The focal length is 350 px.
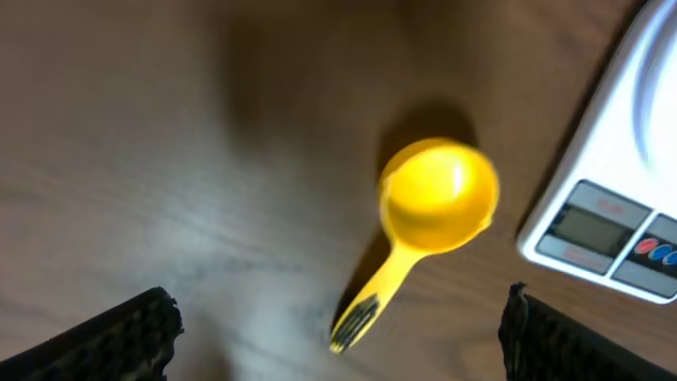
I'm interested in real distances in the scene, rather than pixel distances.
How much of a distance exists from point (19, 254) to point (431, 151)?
0.227 m

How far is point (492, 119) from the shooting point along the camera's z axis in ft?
0.702

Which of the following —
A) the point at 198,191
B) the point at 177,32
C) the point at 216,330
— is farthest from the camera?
the point at 216,330

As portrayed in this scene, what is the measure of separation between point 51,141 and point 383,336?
225mm

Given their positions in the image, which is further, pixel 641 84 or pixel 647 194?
pixel 647 194

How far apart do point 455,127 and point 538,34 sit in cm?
7.4

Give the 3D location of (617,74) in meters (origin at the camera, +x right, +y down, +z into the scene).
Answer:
(0.166, -0.069, 0.202)

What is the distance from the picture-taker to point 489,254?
0.239m

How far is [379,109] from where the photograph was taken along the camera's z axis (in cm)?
20.0

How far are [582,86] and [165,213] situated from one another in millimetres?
267

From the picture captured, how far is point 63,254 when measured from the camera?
18.9 cm

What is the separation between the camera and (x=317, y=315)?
22.6 cm

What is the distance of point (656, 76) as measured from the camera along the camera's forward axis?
7.54 inches

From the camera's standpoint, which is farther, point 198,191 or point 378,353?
point 378,353

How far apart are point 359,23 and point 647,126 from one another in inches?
7.07

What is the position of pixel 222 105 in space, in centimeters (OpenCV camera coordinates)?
(-6.1, -4.5, 18.4)

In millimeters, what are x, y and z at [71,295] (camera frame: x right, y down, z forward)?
(-150, 59, 195)

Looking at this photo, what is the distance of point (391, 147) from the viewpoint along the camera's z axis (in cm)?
20.7

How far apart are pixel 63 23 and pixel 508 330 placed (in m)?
0.222

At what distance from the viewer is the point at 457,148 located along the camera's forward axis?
7.39 inches

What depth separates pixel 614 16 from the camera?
211 mm

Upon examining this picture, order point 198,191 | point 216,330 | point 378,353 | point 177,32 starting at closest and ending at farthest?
point 177,32, point 198,191, point 216,330, point 378,353

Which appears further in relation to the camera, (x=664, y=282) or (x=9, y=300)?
(x=664, y=282)
